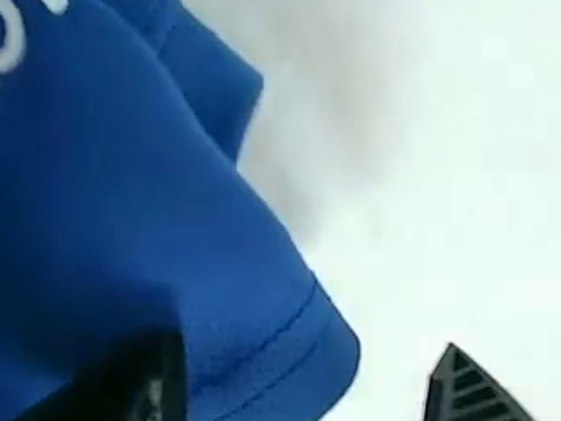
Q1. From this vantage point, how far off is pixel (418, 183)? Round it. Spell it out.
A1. fifteen centimetres

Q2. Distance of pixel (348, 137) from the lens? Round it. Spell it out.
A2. fifteen centimetres

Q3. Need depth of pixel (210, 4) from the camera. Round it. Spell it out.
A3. fourteen centimetres

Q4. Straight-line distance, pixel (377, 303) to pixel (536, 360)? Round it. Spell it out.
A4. four centimetres

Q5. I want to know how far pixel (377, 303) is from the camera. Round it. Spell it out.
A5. sixteen centimetres

